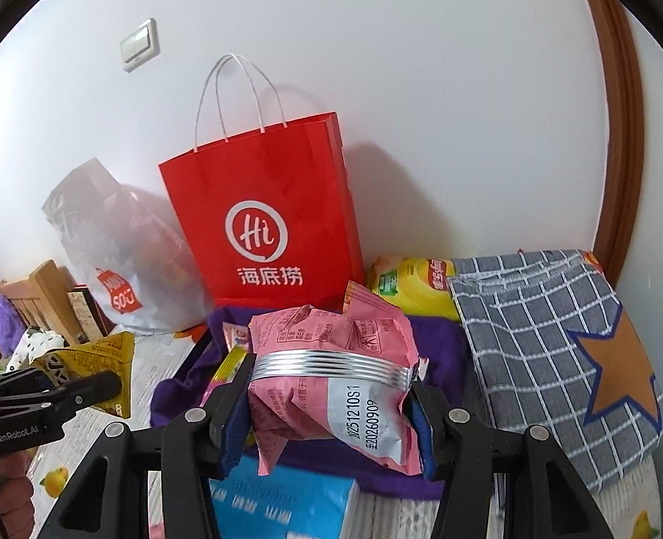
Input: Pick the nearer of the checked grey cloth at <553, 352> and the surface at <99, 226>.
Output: The checked grey cloth at <553, 352> is nearer the lens.
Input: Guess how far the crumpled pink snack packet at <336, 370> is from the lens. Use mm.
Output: Maybe 87 millimeters.
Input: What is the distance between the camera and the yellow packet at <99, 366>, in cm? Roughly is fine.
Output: Roughly 14 centimeters from the viewpoint.
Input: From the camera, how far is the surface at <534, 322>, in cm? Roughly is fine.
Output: It's about 29 centimeters away.
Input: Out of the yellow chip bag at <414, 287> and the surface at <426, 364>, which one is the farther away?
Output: The yellow chip bag at <414, 287> is more distant.
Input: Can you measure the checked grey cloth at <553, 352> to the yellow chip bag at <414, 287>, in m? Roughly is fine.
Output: Just about 0.21 meters.
